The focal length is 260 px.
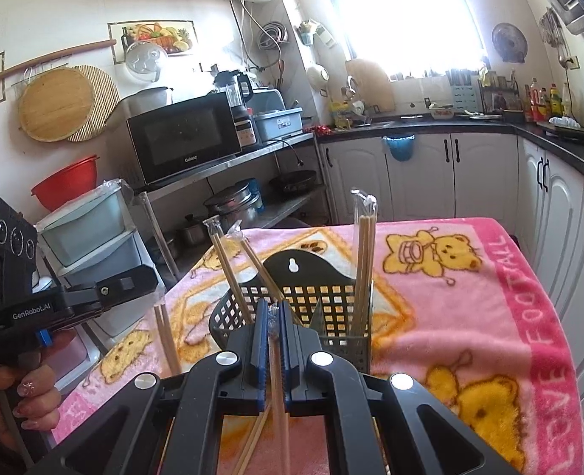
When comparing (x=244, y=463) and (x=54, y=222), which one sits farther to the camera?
(x=54, y=222)

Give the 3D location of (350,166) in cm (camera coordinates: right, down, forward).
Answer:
(37.2, -44.5, 157.8)

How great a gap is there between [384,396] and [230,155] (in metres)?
0.979

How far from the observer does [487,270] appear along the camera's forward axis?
14.66 inches

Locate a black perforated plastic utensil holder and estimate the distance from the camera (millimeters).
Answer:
(318, 291), 293 millimeters

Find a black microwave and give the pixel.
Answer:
[184,142]

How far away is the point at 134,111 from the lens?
727 millimetres

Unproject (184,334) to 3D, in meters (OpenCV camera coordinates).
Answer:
(-0.196, 0.180, 0.429)

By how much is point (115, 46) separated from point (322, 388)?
1.550 meters

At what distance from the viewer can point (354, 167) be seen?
1.559m

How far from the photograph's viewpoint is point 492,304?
307 millimetres

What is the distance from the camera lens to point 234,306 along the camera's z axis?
31.2 centimetres

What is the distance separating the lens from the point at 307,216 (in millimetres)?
1783

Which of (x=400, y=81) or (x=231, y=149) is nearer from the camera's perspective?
(x=231, y=149)

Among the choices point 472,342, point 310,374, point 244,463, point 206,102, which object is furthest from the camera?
point 206,102

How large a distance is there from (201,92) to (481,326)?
162.4 cm

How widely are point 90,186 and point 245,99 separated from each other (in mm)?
832

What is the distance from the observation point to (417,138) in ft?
4.099

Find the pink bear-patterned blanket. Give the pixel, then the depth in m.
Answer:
(466,303), 0.332 m

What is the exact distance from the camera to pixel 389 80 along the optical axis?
5.362ft
